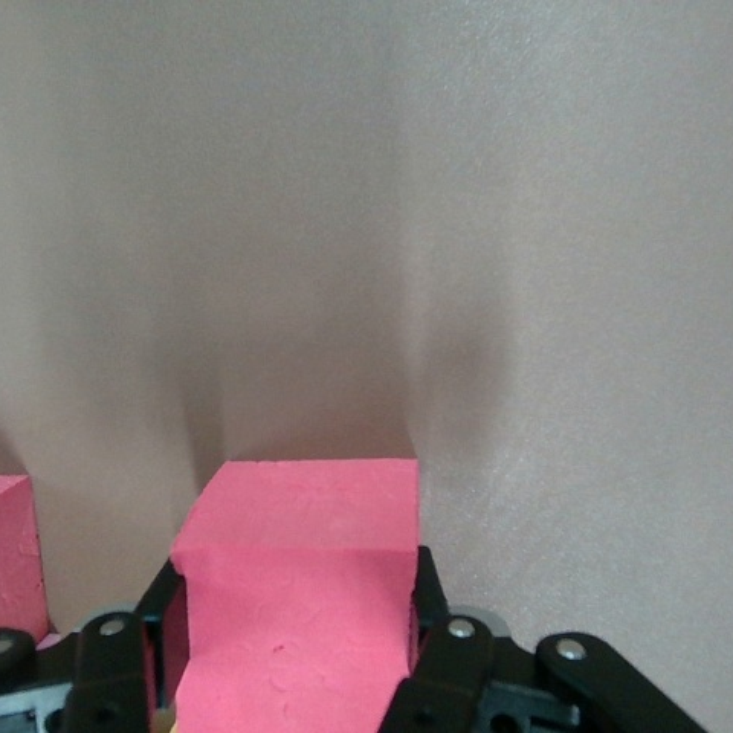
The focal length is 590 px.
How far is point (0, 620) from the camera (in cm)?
18.8
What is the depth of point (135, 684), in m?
0.091
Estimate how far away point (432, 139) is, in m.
0.166
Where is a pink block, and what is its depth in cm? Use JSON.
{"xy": [295, 553], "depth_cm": 13.2}
